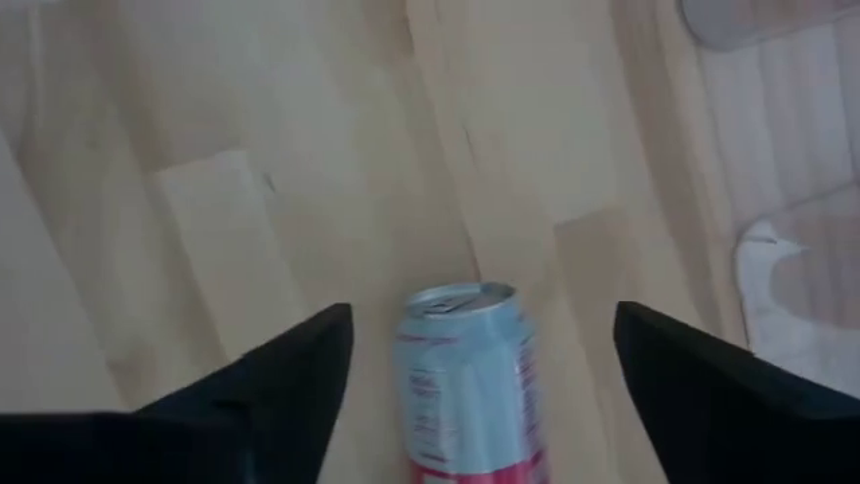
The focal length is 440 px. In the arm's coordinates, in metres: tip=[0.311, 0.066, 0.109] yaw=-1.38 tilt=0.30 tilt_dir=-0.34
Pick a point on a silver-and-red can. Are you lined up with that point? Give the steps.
Silver-and-red can: pixel (464, 351)
Spot straight below the gripper: (417, 259)
Error right in the image ≈ 0.011 m
Error up in the image ≈ -0.030 m
Image right, in the arm's axes = (cos(yaw), sin(yaw)) = (cos(-1.38), sin(-1.38)) = (0.190, -0.982)
Image up, in the arm's axes = (-sin(yaw), cos(yaw)) = (0.982, 0.190)
Move = error right × image right + error up × image up = 0.011 × (0.190, -0.982) + (-0.030) × (0.982, 0.190) = (-0.027, -0.017) m
Target = tip + move = (0.311, 0.066) + (-0.027, -0.017) = (0.284, 0.049) m
Distance to move = √((-0.027)² + (-0.017)²) = 0.032 m
Lined up (within 0.02 m)? 0.032 ≥ 0.02, so no
